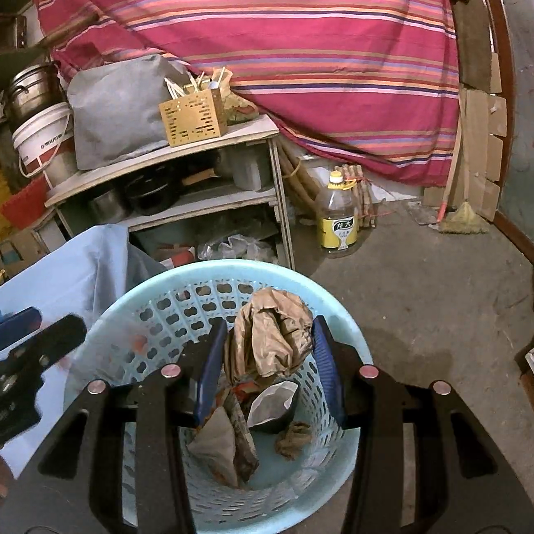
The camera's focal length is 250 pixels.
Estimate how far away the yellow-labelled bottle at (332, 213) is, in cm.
96.2
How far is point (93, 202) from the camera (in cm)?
72.0
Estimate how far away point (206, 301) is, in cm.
27.7
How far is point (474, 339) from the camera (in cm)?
59.9
